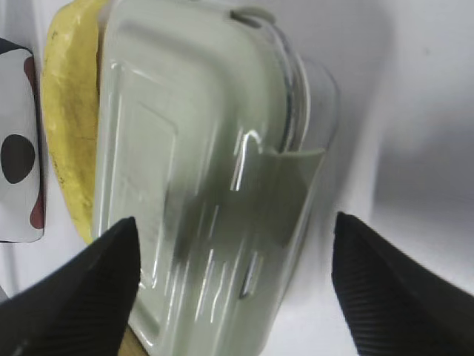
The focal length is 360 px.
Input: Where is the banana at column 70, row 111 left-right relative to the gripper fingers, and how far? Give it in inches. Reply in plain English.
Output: In the left-right direction, the banana at column 70, row 111 is displaced from the claw by 4.7 in left.
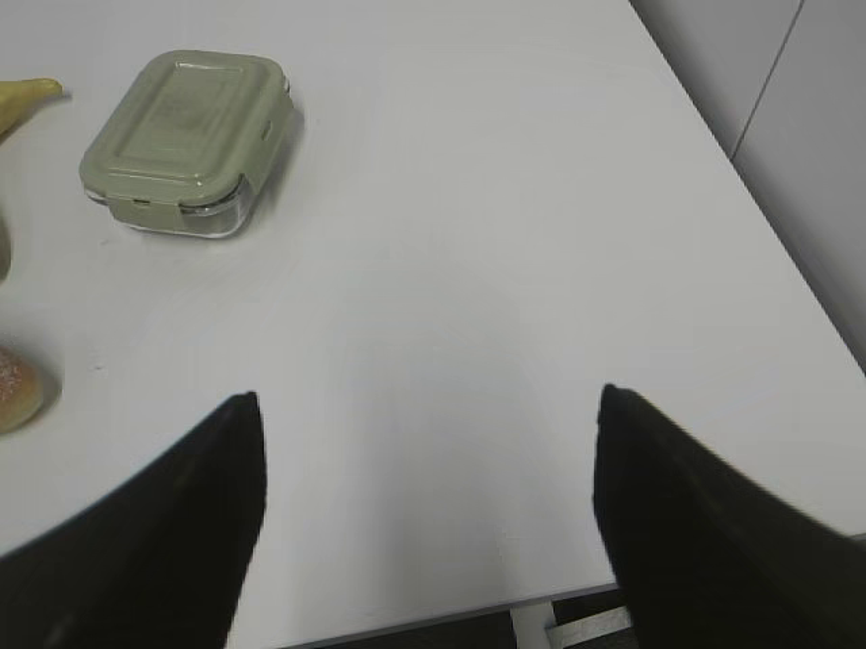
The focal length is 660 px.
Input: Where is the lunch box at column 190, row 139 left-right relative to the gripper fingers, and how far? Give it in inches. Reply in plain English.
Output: In the left-right direction, the lunch box at column 190, row 139 is displaced from the claw by 5.5 in left.
